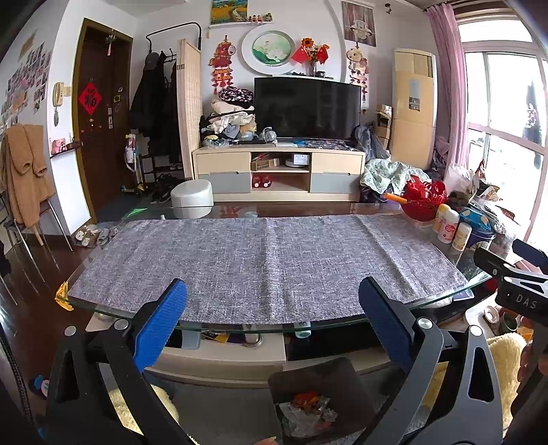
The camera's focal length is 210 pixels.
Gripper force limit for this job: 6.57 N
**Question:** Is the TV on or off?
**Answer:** The TV looks off, with a dark screen.

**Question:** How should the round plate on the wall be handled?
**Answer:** Gently, with a firm grip

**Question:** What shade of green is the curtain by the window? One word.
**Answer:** Pink

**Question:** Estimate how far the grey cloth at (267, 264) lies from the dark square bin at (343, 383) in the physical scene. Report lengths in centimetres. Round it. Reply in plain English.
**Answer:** Around 33 centimetres.

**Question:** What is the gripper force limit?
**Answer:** 6.57 N

